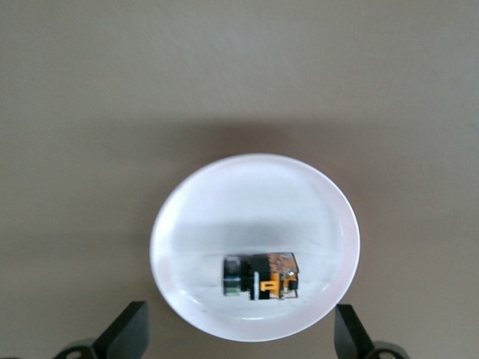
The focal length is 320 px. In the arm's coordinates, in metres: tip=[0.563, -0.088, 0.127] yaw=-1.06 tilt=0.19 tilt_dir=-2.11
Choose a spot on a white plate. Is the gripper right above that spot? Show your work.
White plate: pixel (248, 204)
Spot straight below the gripper: (238, 223)
Offset right in the image ~ 0.010 m
Offset up in the image ~ 0.017 m
Image right, in the arm's axes = (cos(yaw), sin(yaw)) = (cos(-1.06), sin(-1.06)) = (0.489, -0.872)
Image up, in the arm's axes = (-sin(yaw), cos(yaw)) = (0.872, 0.489)
Move = offset right * image right + offset up * image up = 0.010 * (0.489, -0.872) + 0.017 * (0.872, 0.489) = (0.020, 0.000) m
Goal = tip + move = (0.563, -0.088) + (0.020, 0.000) = (0.583, -0.088) m
Length of the move = sqrt(0.020**2 + 0.000**2) = 0.02000 m
Lined up (within 0.02 m)? 0.02000 >= 0.02, so no
